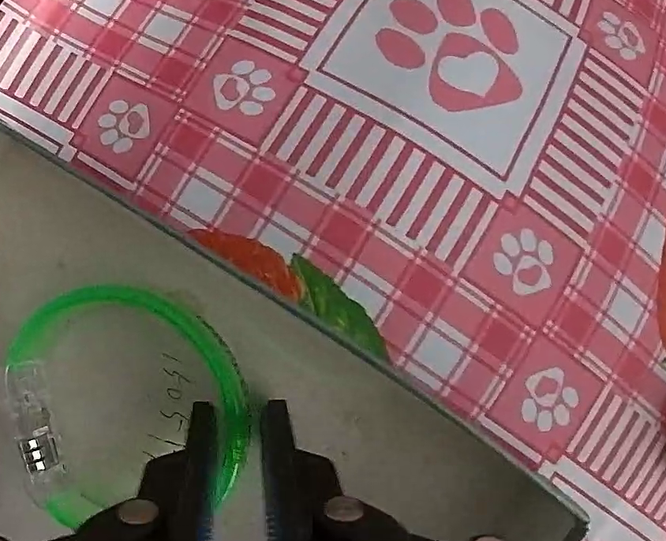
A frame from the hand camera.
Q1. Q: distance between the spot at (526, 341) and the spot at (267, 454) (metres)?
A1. About 0.082 metres apart.

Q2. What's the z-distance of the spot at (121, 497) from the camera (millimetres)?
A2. Around 126 millimetres.

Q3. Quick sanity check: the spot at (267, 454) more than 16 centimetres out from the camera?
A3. No.

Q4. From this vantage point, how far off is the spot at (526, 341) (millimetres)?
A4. Around 134 millimetres.

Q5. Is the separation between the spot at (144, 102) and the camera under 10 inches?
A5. Yes.

